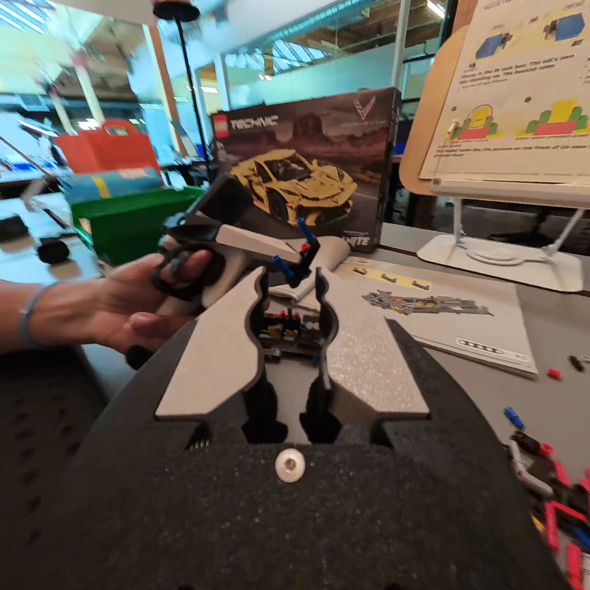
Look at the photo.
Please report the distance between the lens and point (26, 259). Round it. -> ~55 cm
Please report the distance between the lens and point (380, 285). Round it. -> ~38 cm
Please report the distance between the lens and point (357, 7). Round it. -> ~341 cm
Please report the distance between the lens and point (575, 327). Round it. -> ~29 cm
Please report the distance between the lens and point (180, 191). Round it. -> ~73 cm
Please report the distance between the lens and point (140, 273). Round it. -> ~21 cm
